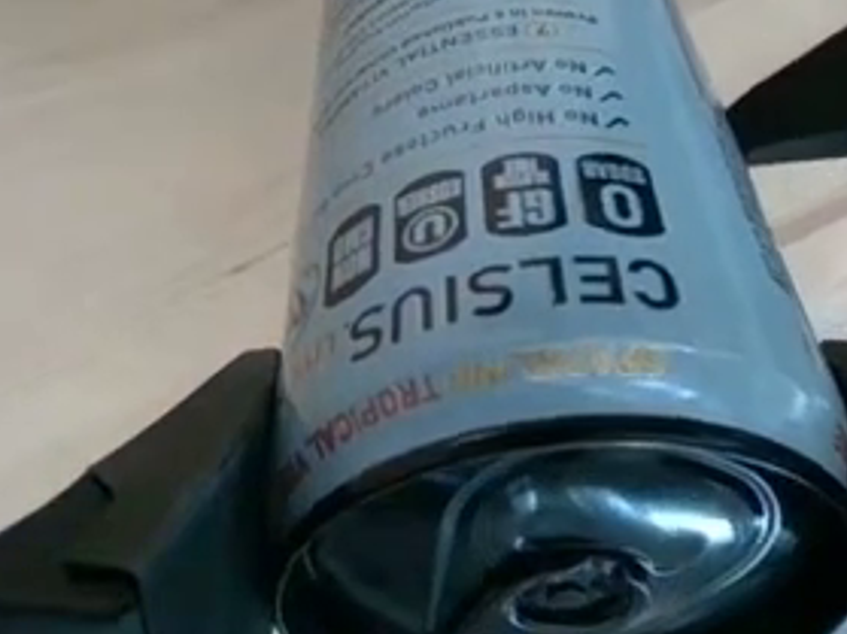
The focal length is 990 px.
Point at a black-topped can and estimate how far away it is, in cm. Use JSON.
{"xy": [569, 538], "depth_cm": 8.6}
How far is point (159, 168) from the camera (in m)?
0.229
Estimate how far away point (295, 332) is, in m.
0.099
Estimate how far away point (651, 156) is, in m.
0.100
